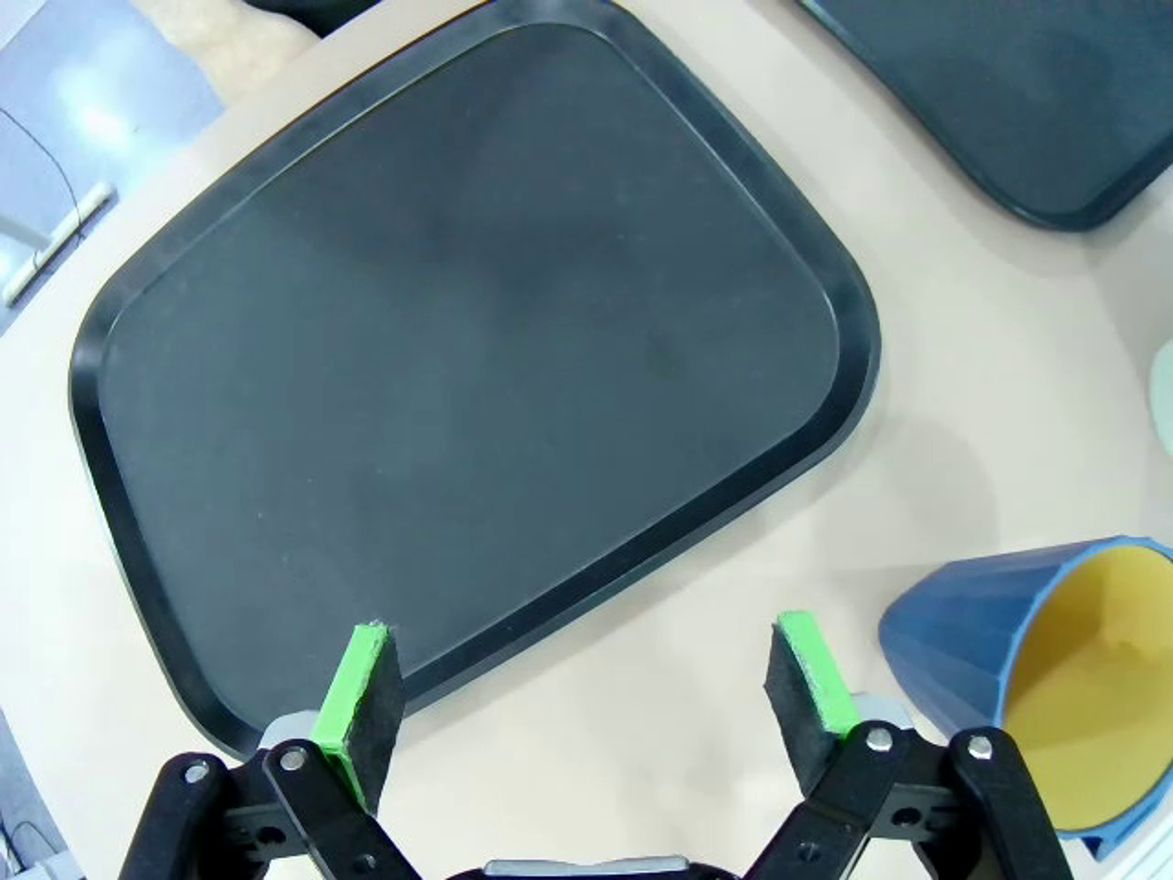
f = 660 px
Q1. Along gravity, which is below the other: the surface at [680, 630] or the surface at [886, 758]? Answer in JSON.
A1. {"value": "surface at [680, 630]"}

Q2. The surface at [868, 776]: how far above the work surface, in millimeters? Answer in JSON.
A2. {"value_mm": 164}

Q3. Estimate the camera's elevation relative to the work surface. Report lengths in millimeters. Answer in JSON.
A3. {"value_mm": 255}

